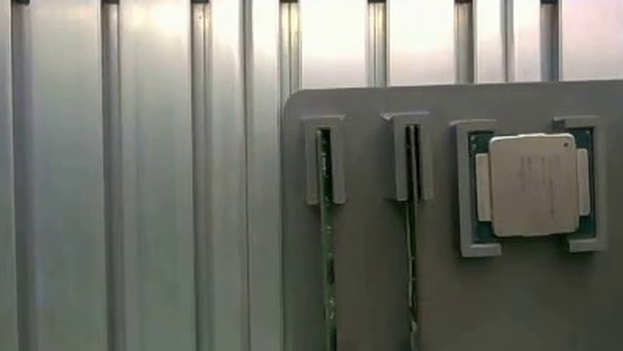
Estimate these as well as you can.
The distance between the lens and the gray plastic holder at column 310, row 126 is two hundred fifty-one millimetres.
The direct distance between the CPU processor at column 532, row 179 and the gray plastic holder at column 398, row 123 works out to sixty-four millimetres.
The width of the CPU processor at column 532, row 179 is thirty-seven millimetres.
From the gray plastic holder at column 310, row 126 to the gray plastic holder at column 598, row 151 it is one hundred twenty-four millimetres.
